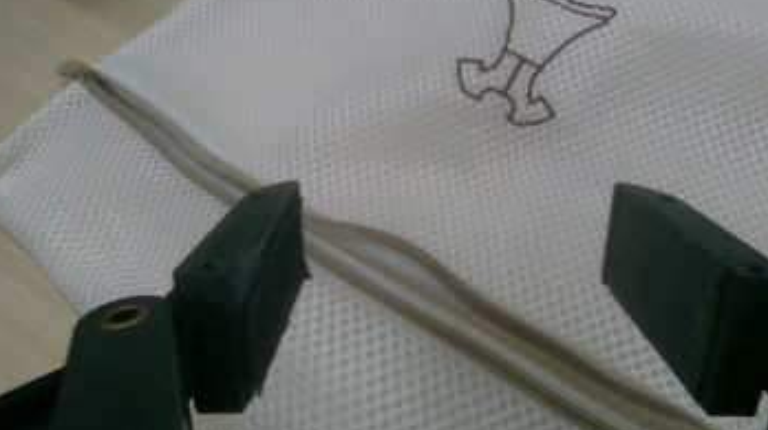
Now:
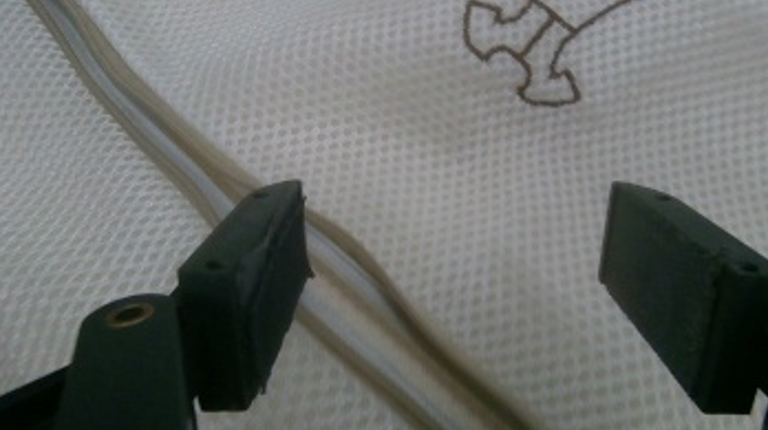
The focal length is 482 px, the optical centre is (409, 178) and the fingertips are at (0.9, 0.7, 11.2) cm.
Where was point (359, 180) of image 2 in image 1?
[403, 205]
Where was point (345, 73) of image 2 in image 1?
[377, 128]
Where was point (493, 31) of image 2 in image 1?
[480, 78]
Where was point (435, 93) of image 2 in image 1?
[447, 130]
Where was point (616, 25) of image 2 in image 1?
[569, 57]
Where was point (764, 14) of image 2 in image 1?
[674, 30]
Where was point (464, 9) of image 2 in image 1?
[456, 66]
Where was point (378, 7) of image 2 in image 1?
[392, 76]
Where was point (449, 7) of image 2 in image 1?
[444, 67]
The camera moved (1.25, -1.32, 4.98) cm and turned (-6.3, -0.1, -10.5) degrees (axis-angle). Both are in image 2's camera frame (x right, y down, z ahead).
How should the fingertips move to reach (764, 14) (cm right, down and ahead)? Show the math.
In image 1: (674, 30)
Lens distortion: small
Without the rotation = (674, 30) rotated by (6.3, 0.1, 10.5) degrees = (713, 24)
Shift in x = 713 - 764 = -51 px
Pixels from centre = 713 - 409 = 304 px
Depth = (focal length * move right - pixels from centre * move ahead) / shift = (482 * 1.25 - 304 * 4.98) / (-51) = (602.5 - 1513.92) / (-51) = -911.42 / (-51) = 17.9 cm
Right of the camera ~ 13.4 cm
Down from the camera ~ -6.1 cm
From the fingertips = (right, down, depth) - fingertips = (13.4, -6.1, 17.9) - (0.9, 0.7, 11.2) = (12.5, -6.8, 6.7) cm
Is that point where the fingertips would close? no
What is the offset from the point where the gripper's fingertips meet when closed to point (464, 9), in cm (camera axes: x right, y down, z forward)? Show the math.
In image 1: (456, 66)
Lens distortion: small, but there's too little parallax to triangulate reliably
Depth by eye ~ 17.6 cm
Right of the camera = (x - centre x) * depth / focal length = (464 - 409) * 17.6 / 482 = 2.0 cm
Down from the camera = (y - centre y) * depth / focal length = (9 - 178) * 17.6 / 482 = -6.2 cm
From the fingertips = (right, down, depth) - fingertips = (2.0, -6.2, 17.6) - (0.9, 0.7, 11.2) = (1.1, -6.9, 6.4) cm
Is that point where the fingertips would close? no
